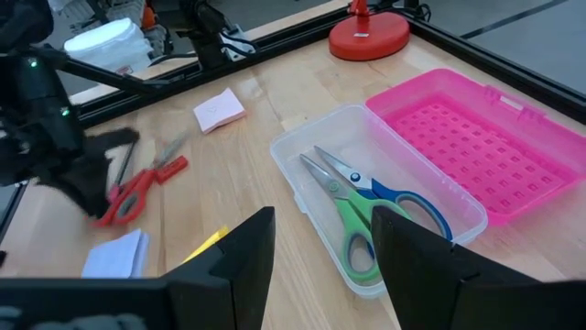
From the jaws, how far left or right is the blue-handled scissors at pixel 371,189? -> Right 2.8 in.
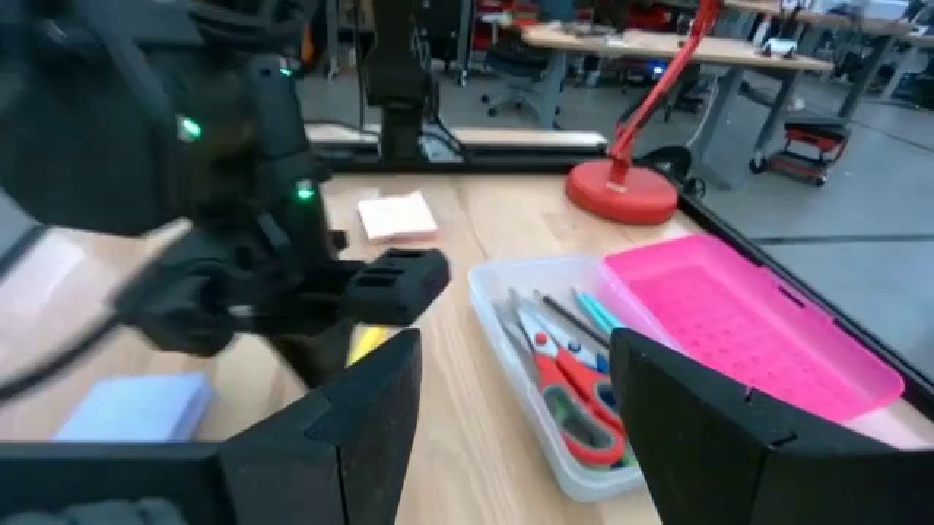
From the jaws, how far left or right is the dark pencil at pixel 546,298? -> Right 2.3 in.
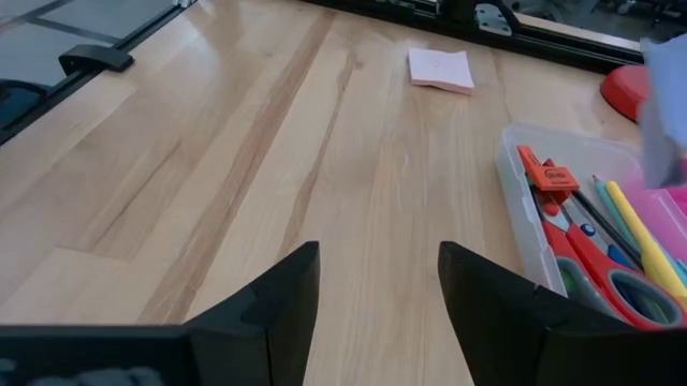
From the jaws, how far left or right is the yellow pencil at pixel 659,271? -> Right 8.4 in.
